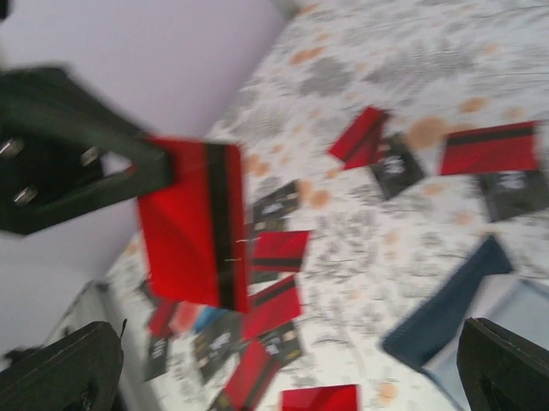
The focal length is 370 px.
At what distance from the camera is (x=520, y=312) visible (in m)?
0.262

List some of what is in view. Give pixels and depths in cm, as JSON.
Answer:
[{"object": "holder", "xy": [452, 312], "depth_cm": 24.0}]

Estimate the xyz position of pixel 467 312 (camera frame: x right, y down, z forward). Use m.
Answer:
(0.145, 0.081, 0.269)

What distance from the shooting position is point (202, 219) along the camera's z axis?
157 mm

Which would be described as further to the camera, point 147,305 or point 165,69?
point 165,69

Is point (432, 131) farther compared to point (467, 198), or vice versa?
point (432, 131)

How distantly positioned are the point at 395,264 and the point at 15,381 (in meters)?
0.327

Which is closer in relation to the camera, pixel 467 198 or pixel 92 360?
pixel 92 360

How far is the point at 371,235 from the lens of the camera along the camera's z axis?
0.383 m

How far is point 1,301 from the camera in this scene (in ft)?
2.273

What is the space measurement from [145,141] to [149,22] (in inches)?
25.07

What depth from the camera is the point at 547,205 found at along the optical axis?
28.7cm

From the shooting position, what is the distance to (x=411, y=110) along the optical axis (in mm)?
437

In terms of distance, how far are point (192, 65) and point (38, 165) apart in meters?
0.643

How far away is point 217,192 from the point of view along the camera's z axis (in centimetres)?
15.1

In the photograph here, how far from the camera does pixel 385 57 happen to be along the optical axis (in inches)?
20.46

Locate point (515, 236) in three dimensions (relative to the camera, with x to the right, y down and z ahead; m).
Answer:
(0.196, 0.025, 0.291)

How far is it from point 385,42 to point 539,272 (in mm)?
400
